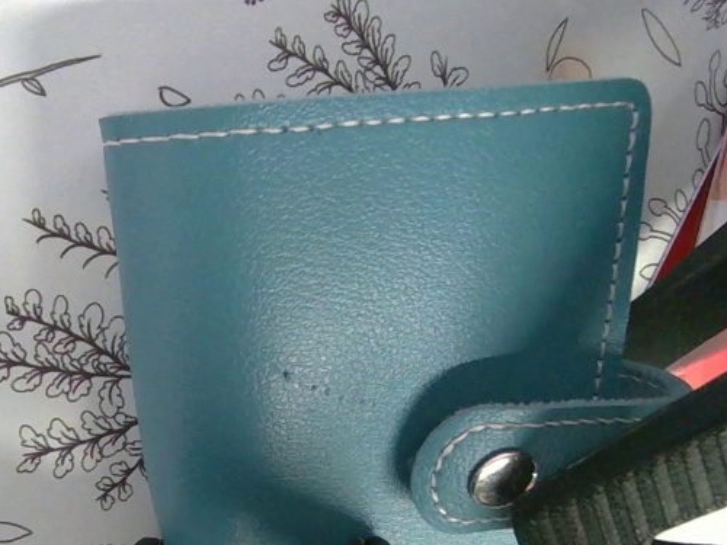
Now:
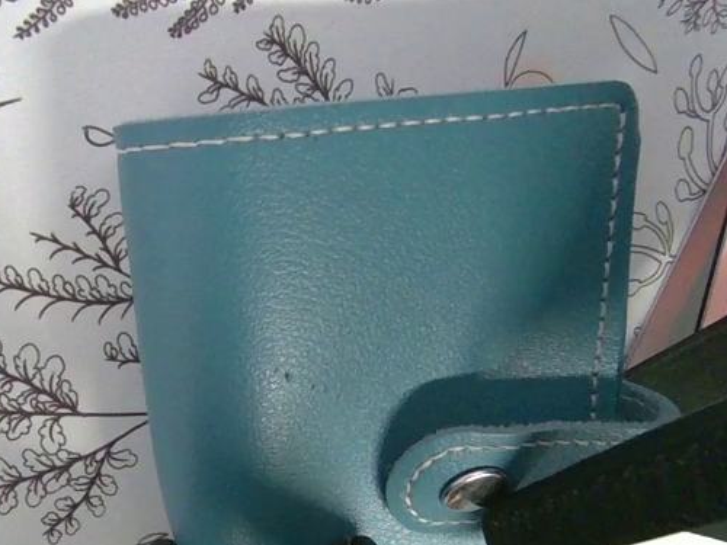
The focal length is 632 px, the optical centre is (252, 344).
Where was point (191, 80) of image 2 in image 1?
[262, 47]
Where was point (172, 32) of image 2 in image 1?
out of view
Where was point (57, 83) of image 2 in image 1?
[136, 42]
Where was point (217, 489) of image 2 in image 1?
moved
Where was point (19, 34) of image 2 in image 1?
out of view
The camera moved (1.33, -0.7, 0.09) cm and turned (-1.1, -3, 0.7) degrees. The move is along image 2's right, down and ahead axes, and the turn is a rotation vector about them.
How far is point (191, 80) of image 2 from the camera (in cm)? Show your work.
In image 1: (262, 47)
Lens distortion: small
Without the rotation = (262, 47) rotated by (1.1, 3, -0.7) degrees = (292, 31)
Shift in x = 292 - 191 = 101 px
Pixels from centre = 292 - 252 = 40 px
Depth = (focal length * move right - pixels from centre * move ahead) / shift = (632 * 1.33 - 40 * 0.09) / 101 = (840.56 - 3.6) / 101 = 836.96 / 101 = 8.3 cm
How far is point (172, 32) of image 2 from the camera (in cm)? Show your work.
In image 1: out of view, so can't triangulate
Depth by eye: about 8.1 cm
